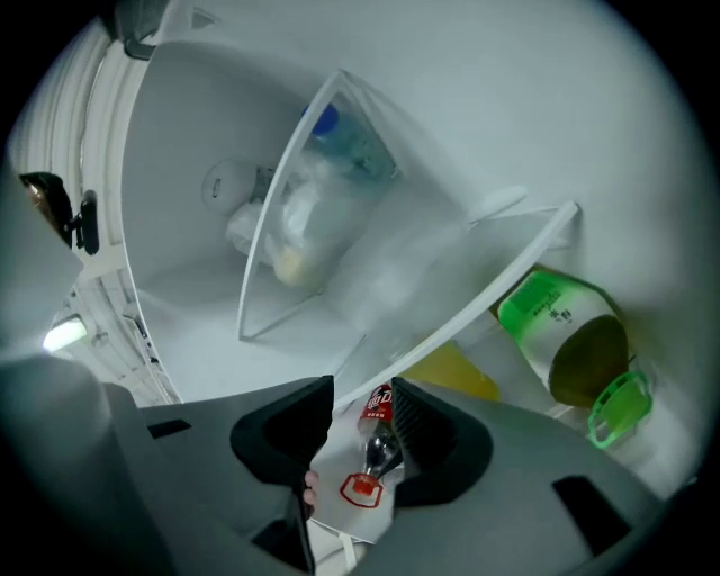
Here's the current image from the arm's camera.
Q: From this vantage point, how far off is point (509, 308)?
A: 15.8 cm
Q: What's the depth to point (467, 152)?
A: 11.2 cm
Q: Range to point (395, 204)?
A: 35.8 cm
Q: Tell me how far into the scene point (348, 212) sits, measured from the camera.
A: 30.4 cm
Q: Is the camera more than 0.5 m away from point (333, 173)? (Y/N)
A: N
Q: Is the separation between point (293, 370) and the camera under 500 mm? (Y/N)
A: Y
